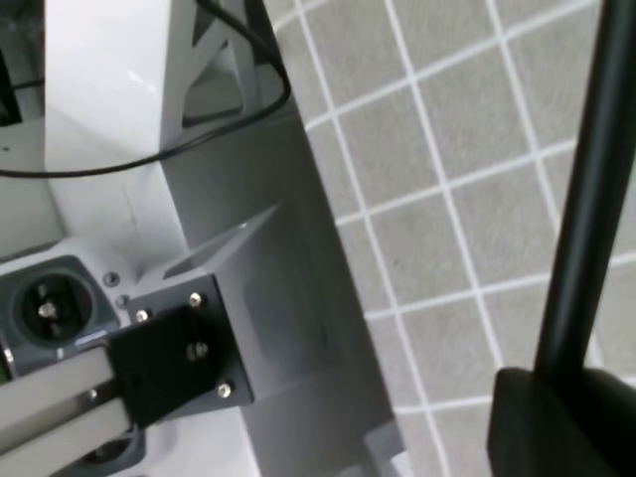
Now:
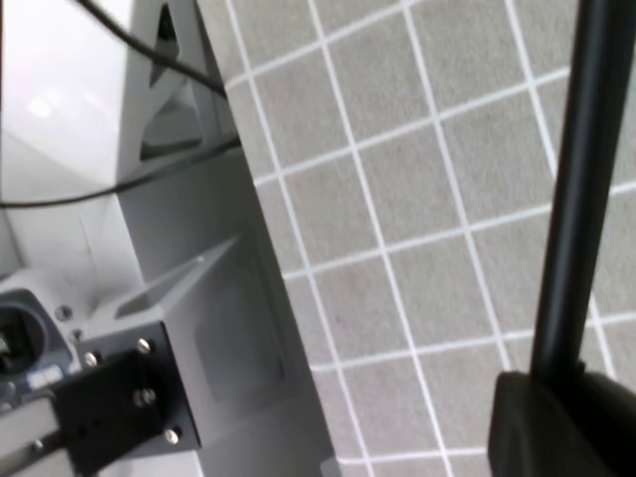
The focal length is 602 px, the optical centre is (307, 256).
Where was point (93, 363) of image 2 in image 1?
[145, 319]
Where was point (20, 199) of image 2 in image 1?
[64, 169]
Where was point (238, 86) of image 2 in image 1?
[289, 25]
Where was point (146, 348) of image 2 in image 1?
[198, 301]
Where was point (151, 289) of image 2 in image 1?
[197, 254]
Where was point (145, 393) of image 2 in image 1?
[198, 346]
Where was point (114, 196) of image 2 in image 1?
[158, 164]
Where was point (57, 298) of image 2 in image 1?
[104, 265]
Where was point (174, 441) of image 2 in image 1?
[226, 395]
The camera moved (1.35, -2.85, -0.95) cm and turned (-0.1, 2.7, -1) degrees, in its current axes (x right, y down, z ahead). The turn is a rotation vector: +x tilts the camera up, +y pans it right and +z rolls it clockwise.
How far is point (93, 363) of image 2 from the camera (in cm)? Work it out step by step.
Same point in image 1: (145, 319)
Lens distortion: small
Corrected for the turn = (145, 319) rotated by (0.1, -2.7, 1) degrees = (113, 316)
Disparity in y = 316 - 363 = -47 px
Pixels from centre = 316 - 256 = 60 px
Depth = (focal length × move down - pixels from centre × move ahead) / disparity = (602 × (-2.85) - 60 × (-0.95)) / (-47) = (-1715.7 - (-57)) / (-47) = -1658.7 / (-47) = 35.3 cm
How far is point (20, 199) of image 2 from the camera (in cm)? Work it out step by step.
Same point in image 1: (64, 169)
Lens distortion: small
Corrected for the turn = (64, 169) rotated by (0.1, -2.7, 1) degrees = (32, 162)
Disparity in y = 162 - 199 = -37 px
Pixels from centre = 162 - 256 = -94 px
Depth = (focal length × move down - pixels from centre × move ahead) / disparity = (602 × (-2.85) - (-94) × (-0.95)) / (-37) = (-1715.7 - 89.3) / (-37) = -1805 / (-37) = 48.8 cm
